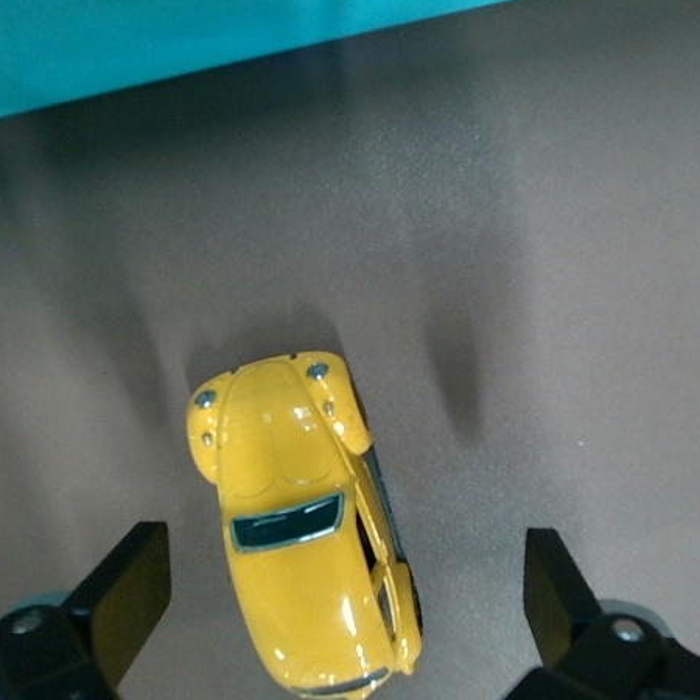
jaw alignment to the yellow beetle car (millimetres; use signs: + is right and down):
[-17, -36]
